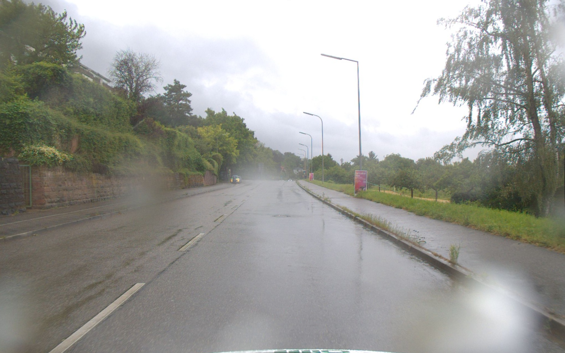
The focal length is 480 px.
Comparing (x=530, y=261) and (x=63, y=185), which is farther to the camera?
(x=63, y=185)

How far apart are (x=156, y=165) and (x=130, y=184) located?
8.84 metres

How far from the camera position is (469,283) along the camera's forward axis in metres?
6.99

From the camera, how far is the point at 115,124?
31552 mm

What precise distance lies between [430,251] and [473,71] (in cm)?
1667

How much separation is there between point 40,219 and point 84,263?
8394 mm

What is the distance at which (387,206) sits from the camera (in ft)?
68.3

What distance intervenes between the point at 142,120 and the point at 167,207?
55.7 feet

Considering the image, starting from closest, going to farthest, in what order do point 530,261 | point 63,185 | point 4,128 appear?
point 530,261 → point 4,128 → point 63,185

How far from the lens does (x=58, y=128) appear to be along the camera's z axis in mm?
22150

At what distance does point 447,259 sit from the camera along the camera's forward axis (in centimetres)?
825

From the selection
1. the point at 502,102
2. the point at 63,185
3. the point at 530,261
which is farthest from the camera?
the point at 502,102

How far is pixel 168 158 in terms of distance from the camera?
4736 cm

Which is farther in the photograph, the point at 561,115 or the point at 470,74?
the point at 470,74

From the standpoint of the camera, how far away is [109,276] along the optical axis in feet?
23.6

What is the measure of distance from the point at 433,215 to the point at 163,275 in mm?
10702

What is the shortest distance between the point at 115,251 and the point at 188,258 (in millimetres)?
1728

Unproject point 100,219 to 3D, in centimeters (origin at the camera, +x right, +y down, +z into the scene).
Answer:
(-657, 152, 1674)

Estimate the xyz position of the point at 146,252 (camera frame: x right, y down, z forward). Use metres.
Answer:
(-2.86, 1.52, 9.62)

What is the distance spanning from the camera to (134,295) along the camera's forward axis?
611 centimetres

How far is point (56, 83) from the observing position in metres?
23.2

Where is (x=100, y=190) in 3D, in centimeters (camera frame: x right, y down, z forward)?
(-982, 83, 2499)

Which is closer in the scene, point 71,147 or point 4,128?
point 4,128
